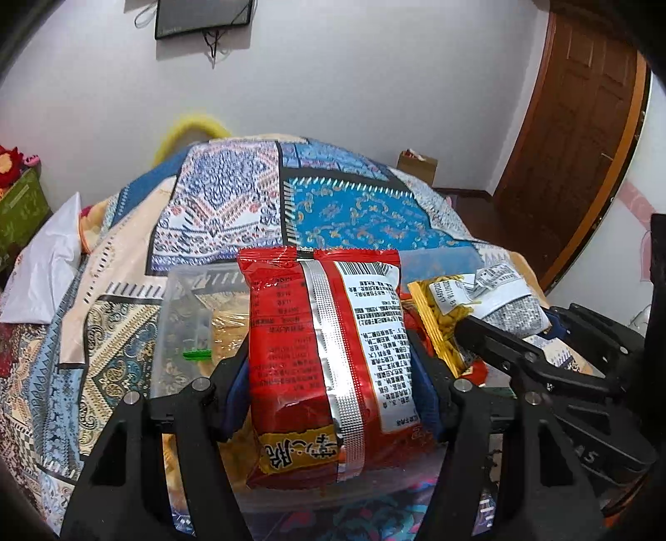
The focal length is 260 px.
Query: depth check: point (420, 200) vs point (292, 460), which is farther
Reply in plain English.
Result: Probably point (420, 200).
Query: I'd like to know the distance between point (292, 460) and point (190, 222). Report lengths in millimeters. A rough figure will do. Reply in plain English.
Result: About 291 mm, straight-line.
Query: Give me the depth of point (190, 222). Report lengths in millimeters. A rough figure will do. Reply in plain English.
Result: Roughly 276 mm from the viewpoint.
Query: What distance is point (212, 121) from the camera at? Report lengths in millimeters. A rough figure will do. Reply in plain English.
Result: Point (212, 121) sits about 903 mm away.
